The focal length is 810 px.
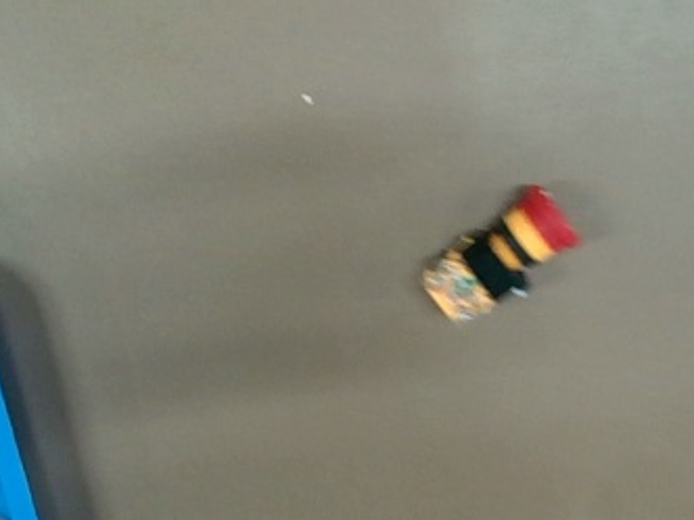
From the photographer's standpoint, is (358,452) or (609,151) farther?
(358,452)

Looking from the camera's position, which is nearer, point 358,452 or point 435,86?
point 435,86

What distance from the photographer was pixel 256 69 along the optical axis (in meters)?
0.426

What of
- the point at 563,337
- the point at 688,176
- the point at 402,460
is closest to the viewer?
the point at 688,176

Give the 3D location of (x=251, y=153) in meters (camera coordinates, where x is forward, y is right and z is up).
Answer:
(0.435, -0.049, 0.055)

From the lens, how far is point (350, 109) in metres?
0.424

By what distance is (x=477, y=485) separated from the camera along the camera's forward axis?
0.459 meters

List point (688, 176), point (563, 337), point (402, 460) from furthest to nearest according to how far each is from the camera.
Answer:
1. point (402, 460)
2. point (563, 337)
3. point (688, 176)

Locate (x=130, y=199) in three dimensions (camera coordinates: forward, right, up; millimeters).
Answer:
(450, -115, 32)

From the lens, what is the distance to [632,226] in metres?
0.415

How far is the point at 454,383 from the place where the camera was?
1.468 feet

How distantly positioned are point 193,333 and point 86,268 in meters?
0.068

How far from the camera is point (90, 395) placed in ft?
1.569

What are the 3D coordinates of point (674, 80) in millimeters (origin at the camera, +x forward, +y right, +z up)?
(398, 165, 91)

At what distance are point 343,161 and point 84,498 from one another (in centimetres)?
25.7

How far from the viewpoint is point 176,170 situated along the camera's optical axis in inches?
17.44

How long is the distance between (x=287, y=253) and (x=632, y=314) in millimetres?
190

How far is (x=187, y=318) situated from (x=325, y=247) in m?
0.089

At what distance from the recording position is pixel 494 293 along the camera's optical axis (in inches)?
15.92

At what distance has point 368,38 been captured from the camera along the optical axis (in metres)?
0.415

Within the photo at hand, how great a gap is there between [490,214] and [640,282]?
0.089 metres

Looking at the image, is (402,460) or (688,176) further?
(402,460)

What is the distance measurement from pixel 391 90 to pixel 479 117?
4.7cm
